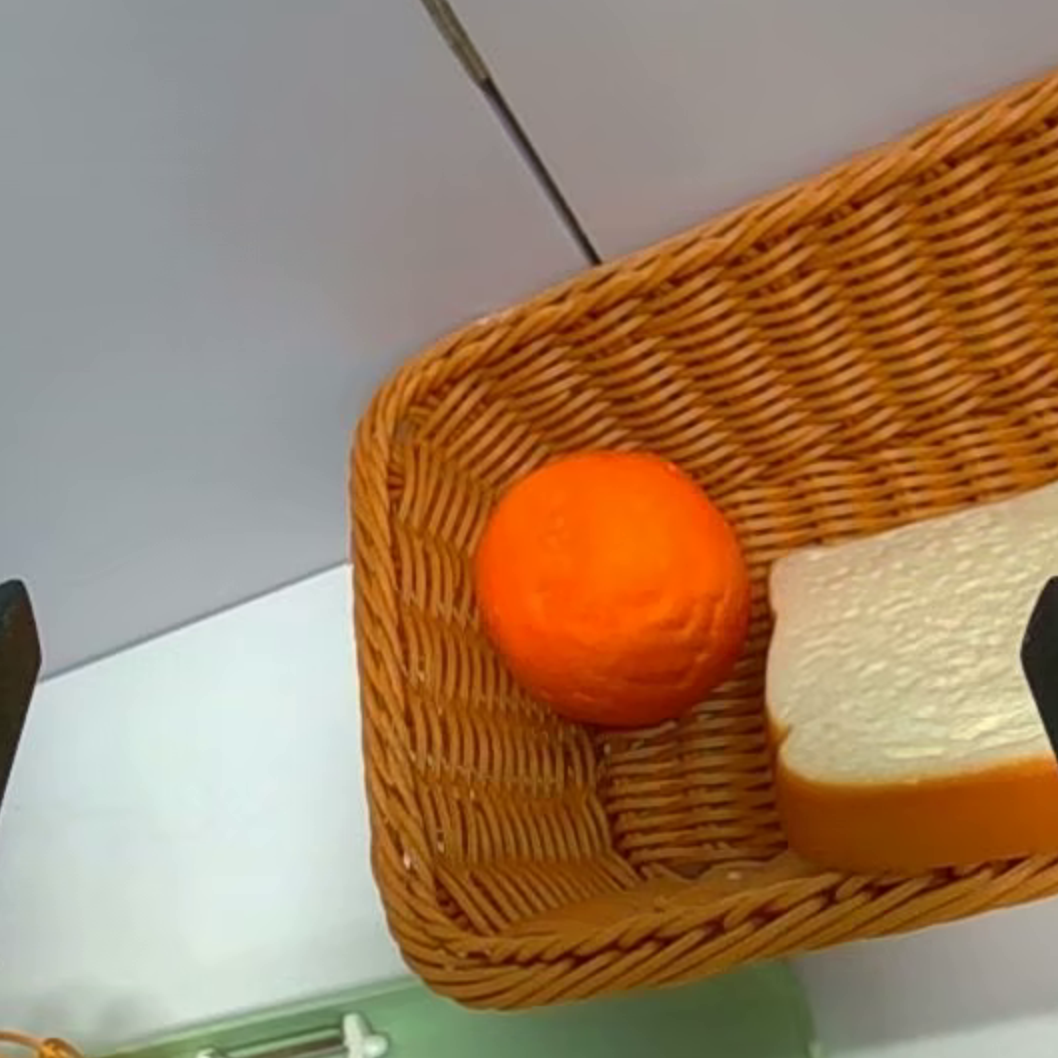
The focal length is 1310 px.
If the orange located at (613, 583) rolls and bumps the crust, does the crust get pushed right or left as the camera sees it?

Right

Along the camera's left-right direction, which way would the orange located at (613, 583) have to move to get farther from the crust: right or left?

Left

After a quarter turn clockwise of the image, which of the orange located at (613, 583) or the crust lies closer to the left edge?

The crust

